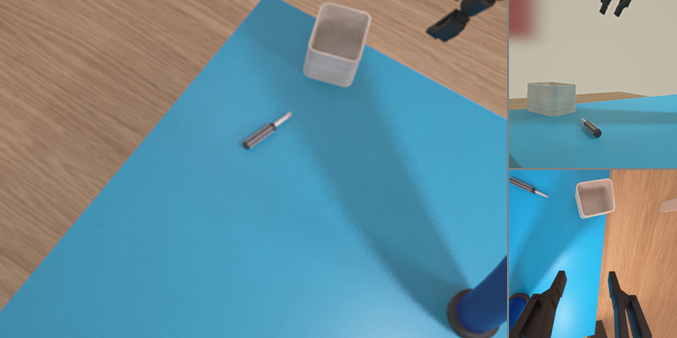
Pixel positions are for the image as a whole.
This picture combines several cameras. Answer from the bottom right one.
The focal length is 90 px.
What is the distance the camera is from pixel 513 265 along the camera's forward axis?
1.320 ft

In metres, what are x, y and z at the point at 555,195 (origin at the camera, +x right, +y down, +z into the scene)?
(-0.152, -0.234, 0.362)

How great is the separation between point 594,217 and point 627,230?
902 millimetres

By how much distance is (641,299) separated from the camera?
1664mm

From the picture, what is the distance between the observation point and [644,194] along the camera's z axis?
1093mm

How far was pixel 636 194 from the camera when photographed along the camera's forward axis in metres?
1.073

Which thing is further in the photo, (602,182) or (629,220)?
(629,220)

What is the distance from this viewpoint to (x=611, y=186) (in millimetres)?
319

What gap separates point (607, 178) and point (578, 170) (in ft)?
0.444

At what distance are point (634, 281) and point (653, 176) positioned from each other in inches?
57.41

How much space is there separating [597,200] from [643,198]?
1030mm

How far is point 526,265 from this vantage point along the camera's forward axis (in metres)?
0.415

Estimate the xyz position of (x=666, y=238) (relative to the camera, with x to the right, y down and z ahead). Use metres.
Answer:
(1.155, -0.244, 1.376)

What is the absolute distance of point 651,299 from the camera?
5.684 ft

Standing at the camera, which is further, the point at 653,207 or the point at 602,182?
the point at 653,207

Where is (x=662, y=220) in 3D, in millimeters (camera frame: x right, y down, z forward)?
(991, -484, 1260)

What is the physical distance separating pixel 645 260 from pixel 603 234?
4.138 ft

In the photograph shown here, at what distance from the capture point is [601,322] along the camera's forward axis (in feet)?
5.040

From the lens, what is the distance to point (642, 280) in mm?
1520

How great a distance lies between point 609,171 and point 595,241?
30.4cm
